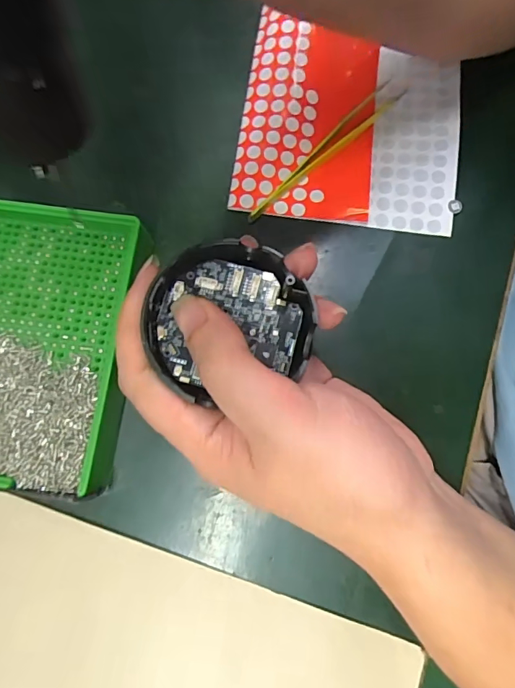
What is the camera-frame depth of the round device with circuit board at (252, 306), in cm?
19.1
